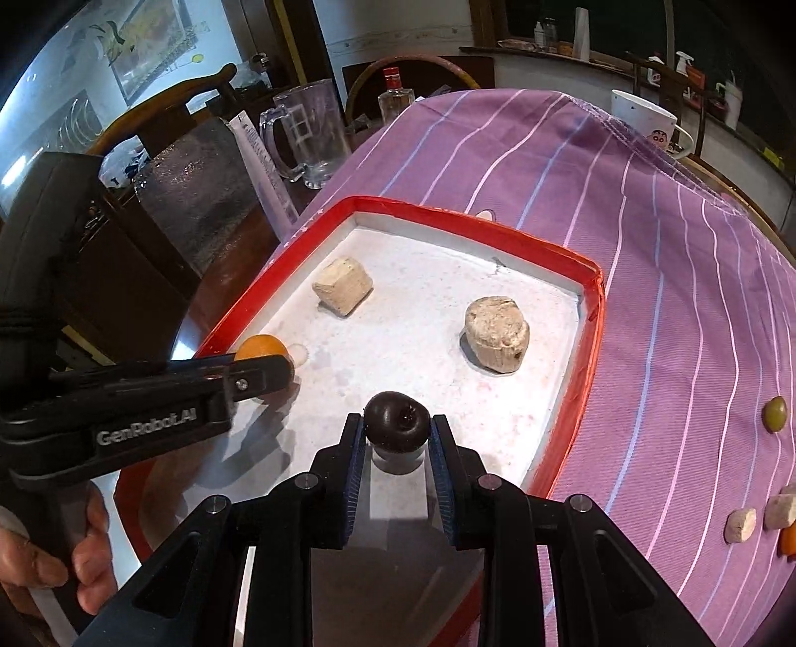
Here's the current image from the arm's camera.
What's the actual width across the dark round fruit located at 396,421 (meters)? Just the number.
0.026

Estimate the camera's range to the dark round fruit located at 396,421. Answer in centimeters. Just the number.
11.1

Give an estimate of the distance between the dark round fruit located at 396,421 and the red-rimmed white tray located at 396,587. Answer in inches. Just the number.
3.3

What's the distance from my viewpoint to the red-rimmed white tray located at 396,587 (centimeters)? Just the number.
10.9

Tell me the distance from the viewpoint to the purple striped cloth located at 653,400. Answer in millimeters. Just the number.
128

